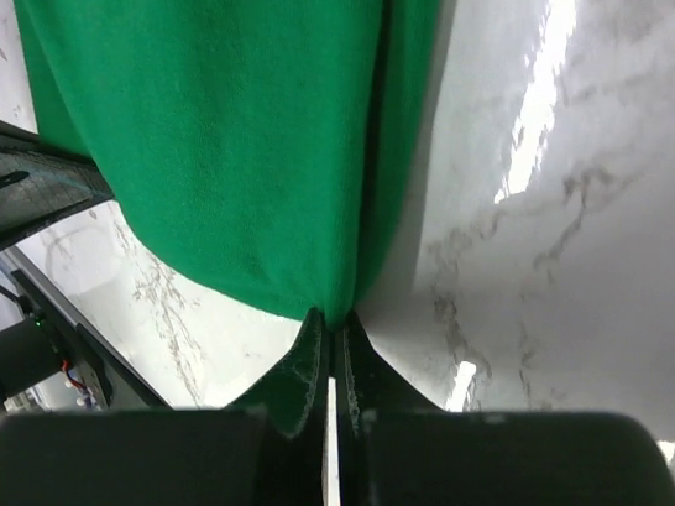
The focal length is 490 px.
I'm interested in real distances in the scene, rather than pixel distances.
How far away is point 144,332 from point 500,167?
27.4cm

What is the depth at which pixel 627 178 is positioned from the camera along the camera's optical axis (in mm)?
81

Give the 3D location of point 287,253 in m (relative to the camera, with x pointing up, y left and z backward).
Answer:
(0.000, 0.015, -0.143)

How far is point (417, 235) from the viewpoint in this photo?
11.9 cm

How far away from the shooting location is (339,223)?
119mm

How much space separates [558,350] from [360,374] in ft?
0.15

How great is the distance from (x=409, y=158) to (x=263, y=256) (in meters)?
0.06

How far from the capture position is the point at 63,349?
469mm

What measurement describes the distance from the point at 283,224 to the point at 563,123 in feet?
0.26

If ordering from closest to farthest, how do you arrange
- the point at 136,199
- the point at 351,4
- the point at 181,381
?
the point at 351,4 → the point at 136,199 → the point at 181,381

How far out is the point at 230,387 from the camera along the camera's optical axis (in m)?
0.25

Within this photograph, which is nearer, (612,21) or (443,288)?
(612,21)

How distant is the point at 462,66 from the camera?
93 millimetres

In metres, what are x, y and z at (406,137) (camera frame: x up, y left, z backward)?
(0.025, -0.015, -0.107)

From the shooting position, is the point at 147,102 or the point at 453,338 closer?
the point at 453,338

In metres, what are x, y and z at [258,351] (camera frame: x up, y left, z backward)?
(-0.042, 0.033, -0.207)

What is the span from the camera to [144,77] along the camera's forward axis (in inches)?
5.80

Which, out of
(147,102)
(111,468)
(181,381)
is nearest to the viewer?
(111,468)

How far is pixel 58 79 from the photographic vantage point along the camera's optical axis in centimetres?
18.4

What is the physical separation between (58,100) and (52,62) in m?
0.02

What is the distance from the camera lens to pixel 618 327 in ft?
0.30

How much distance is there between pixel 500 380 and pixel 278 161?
0.08 meters

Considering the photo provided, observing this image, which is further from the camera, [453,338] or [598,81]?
[453,338]
